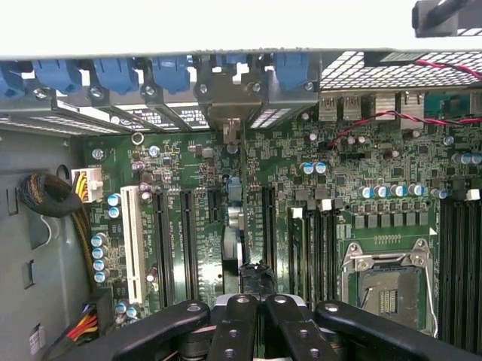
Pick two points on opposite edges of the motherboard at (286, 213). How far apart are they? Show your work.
True size ≈ 27.5 cm
Endpoints: (90, 207), (440, 218)
Size in the image = √((440 - 90)² + (218 - 207)²) = 350 px
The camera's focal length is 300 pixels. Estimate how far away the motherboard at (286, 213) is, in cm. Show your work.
Depth = focal length × true size / size in the image = 300 × 27.5 / 350 = 23.6 cm
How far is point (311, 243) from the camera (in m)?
0.231
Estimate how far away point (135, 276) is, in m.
0.216
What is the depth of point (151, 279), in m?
0.221
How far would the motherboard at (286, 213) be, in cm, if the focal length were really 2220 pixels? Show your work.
Depth = focal length × true size / size in the image = 2220 × 27.5 / 350 = 174.4 cm
